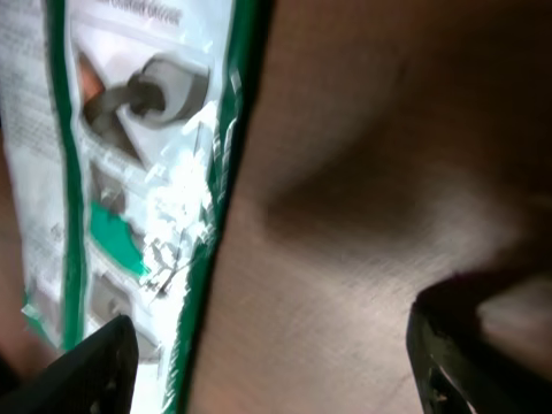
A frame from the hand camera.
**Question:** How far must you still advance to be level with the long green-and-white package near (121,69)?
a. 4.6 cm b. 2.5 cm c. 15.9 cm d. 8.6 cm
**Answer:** a

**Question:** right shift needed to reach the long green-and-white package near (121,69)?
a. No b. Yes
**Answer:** a

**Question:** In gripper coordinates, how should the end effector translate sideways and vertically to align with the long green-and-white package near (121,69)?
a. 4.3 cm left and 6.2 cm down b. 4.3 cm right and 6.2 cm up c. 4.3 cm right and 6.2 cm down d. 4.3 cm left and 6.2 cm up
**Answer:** d

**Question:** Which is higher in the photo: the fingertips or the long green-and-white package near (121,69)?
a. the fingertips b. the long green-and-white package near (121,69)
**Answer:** b

